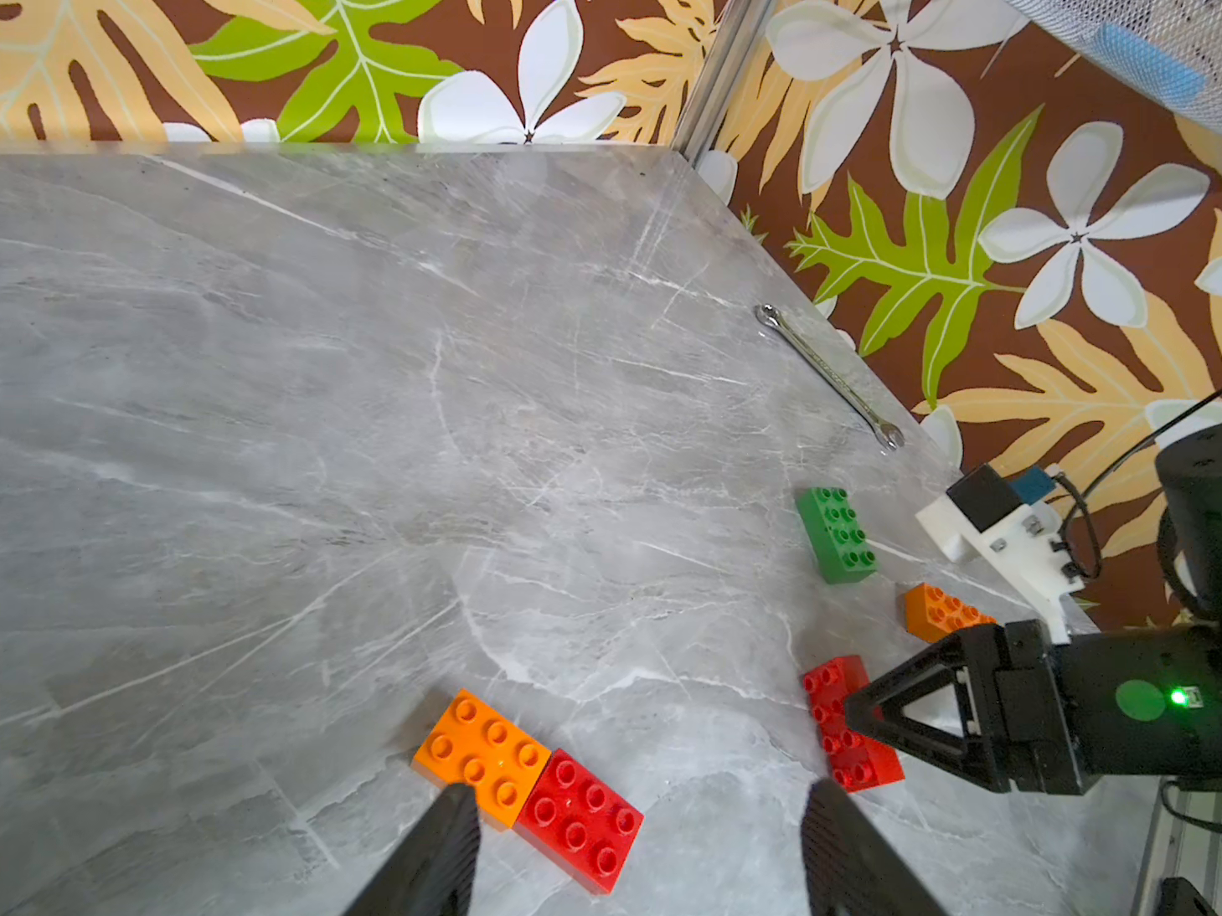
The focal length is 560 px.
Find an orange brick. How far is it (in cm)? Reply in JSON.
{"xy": [479, 751], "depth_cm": 23.8}
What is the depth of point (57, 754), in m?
0.20
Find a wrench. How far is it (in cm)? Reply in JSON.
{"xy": [887, 430], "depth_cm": 52.4}
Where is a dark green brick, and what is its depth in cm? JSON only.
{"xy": [848, 563], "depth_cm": 38.5}
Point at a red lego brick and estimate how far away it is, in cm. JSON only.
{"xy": [580, 821], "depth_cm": 23.6}
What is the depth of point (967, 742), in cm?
25.7
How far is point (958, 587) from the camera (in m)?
0.46
